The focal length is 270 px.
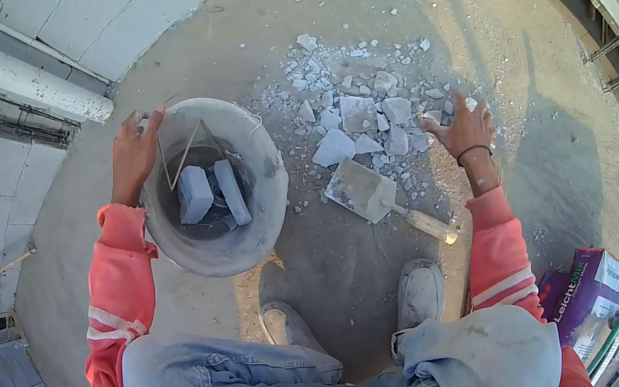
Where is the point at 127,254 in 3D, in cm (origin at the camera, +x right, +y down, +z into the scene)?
(-22.2, 7.7, 26.1)

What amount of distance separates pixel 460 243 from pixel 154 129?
0.625 meters

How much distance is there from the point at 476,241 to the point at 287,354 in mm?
350

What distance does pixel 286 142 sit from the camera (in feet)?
1.944

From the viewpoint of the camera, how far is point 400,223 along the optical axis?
1.788ft

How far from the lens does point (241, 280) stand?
0.605m

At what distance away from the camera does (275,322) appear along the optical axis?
1.774ft

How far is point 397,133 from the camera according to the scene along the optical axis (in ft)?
1.707

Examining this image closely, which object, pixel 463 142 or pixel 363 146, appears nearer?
pixel 463 142

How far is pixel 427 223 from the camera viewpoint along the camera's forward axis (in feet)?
1.613

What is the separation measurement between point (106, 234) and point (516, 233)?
1.820ft

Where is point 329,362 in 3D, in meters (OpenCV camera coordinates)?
(0.038, 0.347, 0.461)

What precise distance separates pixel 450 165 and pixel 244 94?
1.703 feet

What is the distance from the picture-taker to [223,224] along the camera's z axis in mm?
560

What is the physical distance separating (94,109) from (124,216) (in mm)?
660

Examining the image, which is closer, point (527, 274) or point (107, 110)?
point (527, 274)

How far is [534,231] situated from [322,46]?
2.376ft

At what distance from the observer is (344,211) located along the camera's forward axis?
572 millimetres

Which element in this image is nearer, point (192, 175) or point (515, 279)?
point (515, 279)

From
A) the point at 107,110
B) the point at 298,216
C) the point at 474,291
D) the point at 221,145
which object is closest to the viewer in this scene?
the point at 474,291

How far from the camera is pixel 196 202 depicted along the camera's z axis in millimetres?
461

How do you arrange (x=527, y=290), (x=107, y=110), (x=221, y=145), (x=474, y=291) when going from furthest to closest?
(x=107, y=110) > (x=221, y=145) > (x=474, y=291) > (x=527, y=290)

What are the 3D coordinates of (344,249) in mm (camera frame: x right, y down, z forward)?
(77, 122, 567)
